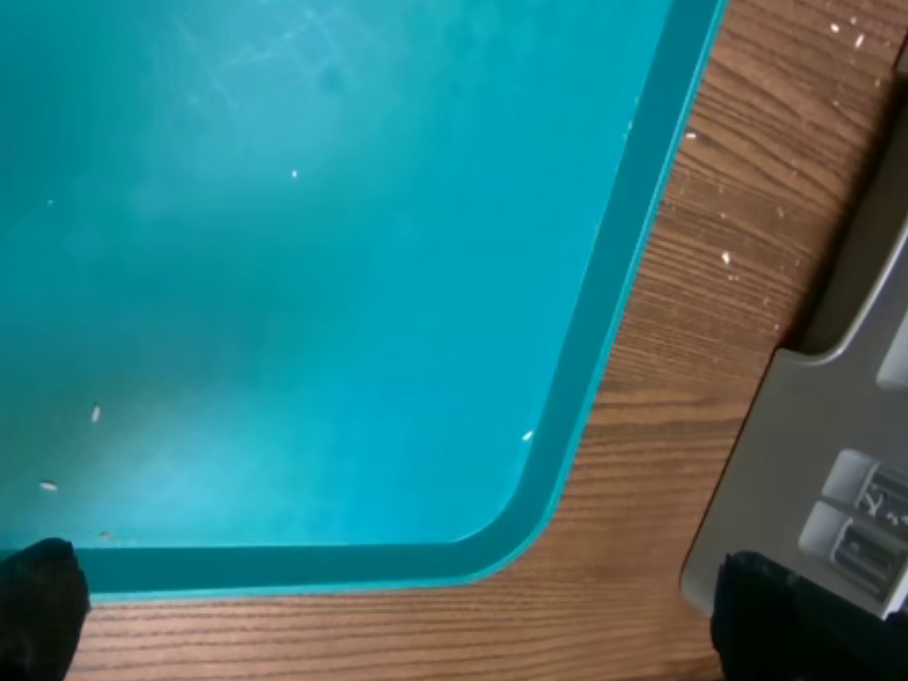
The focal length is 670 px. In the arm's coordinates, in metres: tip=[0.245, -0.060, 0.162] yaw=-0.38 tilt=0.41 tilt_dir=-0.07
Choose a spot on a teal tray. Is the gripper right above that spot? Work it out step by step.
Teal tray: at (201, 223)
Going straight down, the gripper lands at: (221, 288)
Error right in the picture ≈ -0.005 m
Error up in the picture ≈ 0.024 m
Picture right, in the arm's axes = (cos(yaw), sin(yaw)) = (cos(-0.38), sin(-0.38)) = (0.929, -0.371)
Picture up, in the arm's axes = (-sin(yaw), cos(yaw)) = (0.371, 0.929)
Move = error right · picture right + error up · picture up = -0.005 · (0.929, -0.371) + 0.024 · (0.371, 0.929) = (0.004, 0.024) m
Goal = tip + move = (0.245, -0.060) + (0.004, 0.024) = (0.249, -0.036) m
Length of the move = √(0.004² + 0.024²) = 0.024 m
Lined up (within 0.02 m)? 0.024 ≥ 0.02, so no
